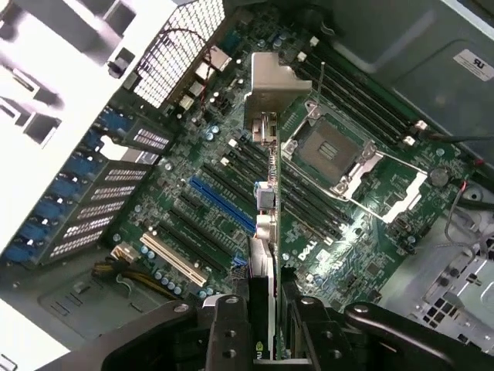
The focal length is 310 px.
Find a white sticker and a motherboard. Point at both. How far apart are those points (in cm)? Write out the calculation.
White sticker: at (465, 58), depth: about 22.3 cm
Motherboard: at (347, 236), depth: about 33.7 cm
Offset across the image: about 15.7 cm
Depth offset = 33.7 - 22.3 = 11.4 cm
Distance = sqrt(offset across the image^2 + depth offset^2) = sqrt(15.7^2 + 11.4^2) = 19.4 cm
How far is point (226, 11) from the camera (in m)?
0.290
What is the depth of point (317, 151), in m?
0.333
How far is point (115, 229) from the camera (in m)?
0.346
